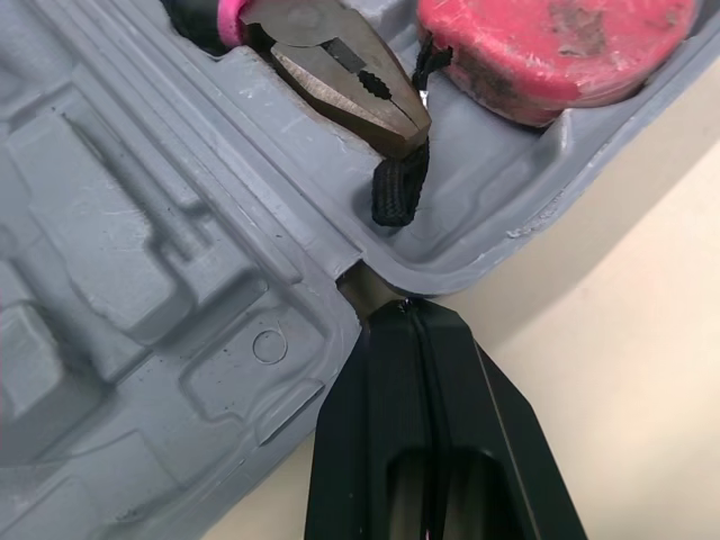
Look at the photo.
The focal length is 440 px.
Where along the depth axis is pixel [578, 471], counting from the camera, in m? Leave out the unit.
0.101
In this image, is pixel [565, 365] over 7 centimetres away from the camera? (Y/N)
Y
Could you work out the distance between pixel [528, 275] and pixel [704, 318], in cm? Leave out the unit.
4.8
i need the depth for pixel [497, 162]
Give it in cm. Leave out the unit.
11.8
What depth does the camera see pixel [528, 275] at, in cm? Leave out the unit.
11.1
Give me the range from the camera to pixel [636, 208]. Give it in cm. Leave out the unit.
11.6
